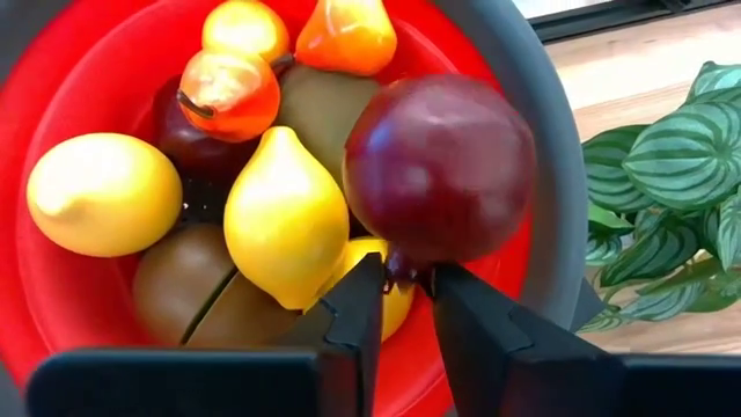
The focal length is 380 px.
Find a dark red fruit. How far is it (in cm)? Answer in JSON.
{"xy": [438, 168], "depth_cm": 7.5}
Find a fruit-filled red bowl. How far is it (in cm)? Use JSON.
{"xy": [70, 80], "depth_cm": 13.1}
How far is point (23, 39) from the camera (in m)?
0.118
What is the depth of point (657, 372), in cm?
3.4
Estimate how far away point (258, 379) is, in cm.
3.5
